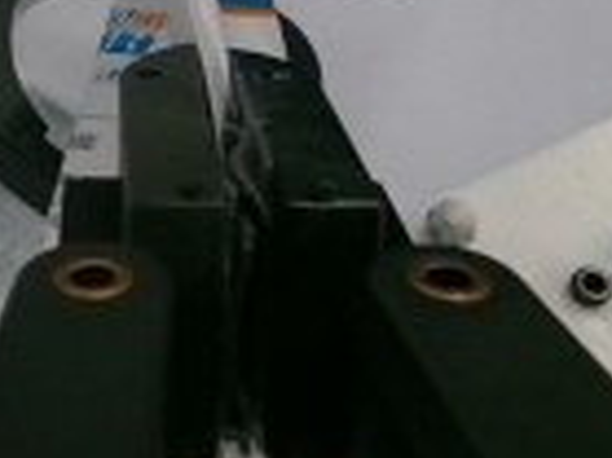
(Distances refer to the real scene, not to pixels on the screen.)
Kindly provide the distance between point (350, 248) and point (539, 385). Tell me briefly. Around 21 millimeters.
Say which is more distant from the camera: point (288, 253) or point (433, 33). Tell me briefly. That would be point (433, 33).
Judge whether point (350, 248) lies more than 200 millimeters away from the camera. No.
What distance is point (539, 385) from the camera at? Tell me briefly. Depth: 68 millimeters.
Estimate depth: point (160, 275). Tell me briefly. Maybe 75 millimeters.
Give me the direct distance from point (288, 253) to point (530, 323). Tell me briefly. Approximately 20 millimeters.
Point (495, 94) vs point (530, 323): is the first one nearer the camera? No.
